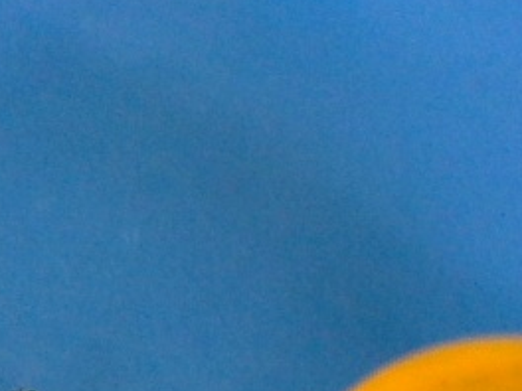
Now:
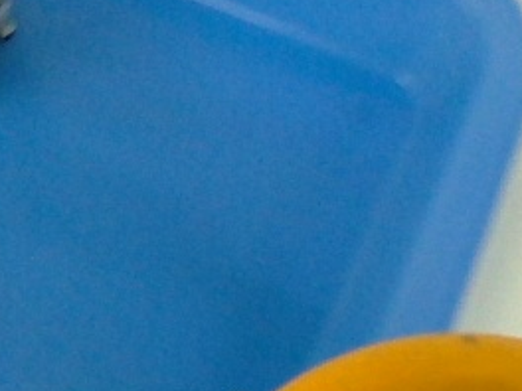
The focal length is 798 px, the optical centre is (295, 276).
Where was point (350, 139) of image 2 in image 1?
out of view
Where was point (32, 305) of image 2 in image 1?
[418, 165]
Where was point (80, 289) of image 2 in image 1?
[480, 151]
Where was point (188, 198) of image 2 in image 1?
out of view
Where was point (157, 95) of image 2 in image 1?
out of view
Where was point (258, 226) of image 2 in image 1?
out of view
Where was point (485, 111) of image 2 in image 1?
out of view
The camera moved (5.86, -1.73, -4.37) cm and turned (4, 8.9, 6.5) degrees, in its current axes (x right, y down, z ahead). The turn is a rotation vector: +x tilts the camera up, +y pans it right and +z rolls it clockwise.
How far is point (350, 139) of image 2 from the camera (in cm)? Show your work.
Same point in image 1: out of view, so can't triangulate
Estimated depth ≈ 20.7 cm
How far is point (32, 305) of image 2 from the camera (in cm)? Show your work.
Same point in image 1: (418, 165)
Lens distortion: small
Corrected for the turn = (418, 165) rotated by (-4, -8.9, -6.5) degrees = (283, 216)
Disparity in x = 283 − 32 = 251 px
Pixels from centre = 283 − 295 = -12 px
Depth = (focal length × move right − pixels from centre × move ahead) ÷ disparity = (798 × 5.86 − (-12) × (-4.37)) ÷ 251 = (4676.28 − 52.44) ÷ 251 = 4623.84 ÷ 251 = 18.4 cm
